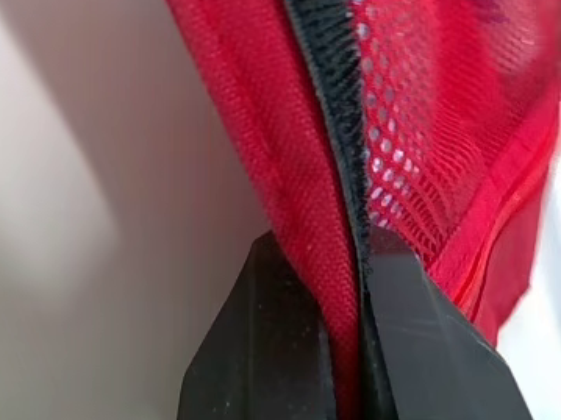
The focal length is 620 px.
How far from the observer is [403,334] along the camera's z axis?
0.063m

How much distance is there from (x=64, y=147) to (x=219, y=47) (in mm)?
31

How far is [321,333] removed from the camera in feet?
0.206

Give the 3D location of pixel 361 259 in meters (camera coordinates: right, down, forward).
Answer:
(0.009, 0.006, 0.068)

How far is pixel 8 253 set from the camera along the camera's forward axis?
7.4cm

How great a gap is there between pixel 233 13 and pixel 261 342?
3.3 cm

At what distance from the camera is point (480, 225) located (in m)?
0.156

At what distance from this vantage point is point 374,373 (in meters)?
0.061

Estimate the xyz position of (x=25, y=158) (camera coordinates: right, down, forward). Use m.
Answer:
(-0.033, -0.007, 0.078)

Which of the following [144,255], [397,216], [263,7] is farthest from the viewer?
[397,216]

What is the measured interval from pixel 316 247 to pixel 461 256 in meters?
0.087

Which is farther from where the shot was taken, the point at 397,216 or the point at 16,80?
the point at 397,216

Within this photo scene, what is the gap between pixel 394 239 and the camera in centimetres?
7.3

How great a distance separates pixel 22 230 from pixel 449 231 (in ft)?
0.304

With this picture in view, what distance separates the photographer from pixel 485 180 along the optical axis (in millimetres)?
166

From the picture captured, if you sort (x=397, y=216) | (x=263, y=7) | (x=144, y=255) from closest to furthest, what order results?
(x=263, y=7) → (x=144, y=255) → (x=397, y=216)

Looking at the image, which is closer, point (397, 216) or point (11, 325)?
point (11, 325)

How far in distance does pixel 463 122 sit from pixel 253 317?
0.115 m

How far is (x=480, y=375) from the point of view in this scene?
0.204 ft

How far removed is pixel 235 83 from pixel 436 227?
0.260 ft

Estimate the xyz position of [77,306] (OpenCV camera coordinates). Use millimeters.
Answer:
(-26, 13, 79)

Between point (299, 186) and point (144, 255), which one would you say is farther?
point (144, 255)

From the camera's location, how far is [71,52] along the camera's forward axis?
0.275ft
